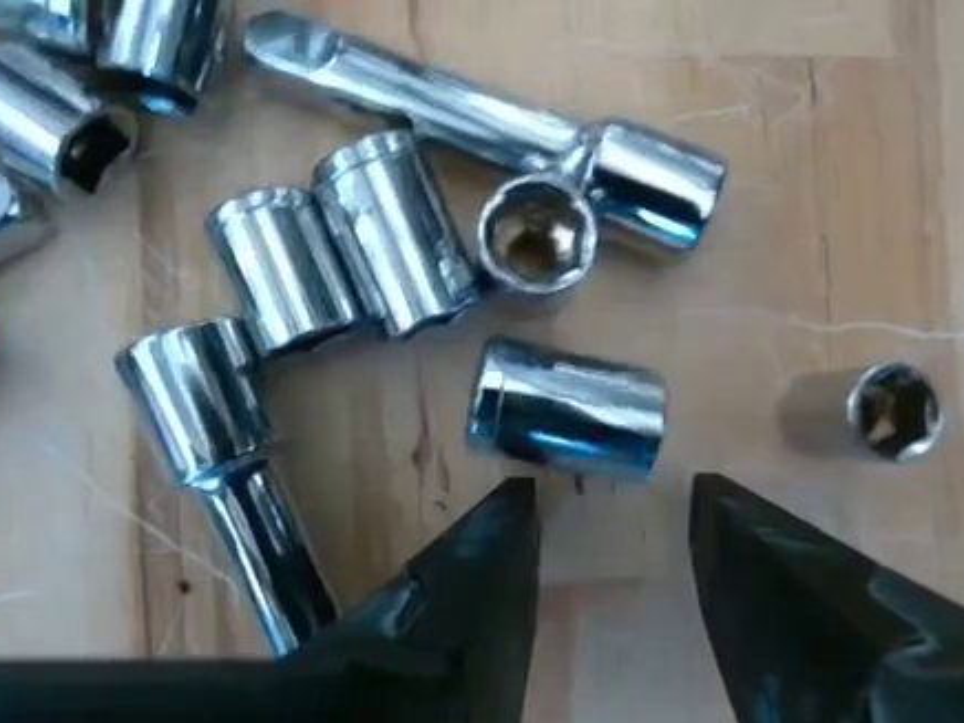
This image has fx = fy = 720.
Can u tell how long the chrome socket is
A rough figure will do.
Answer: 1 in
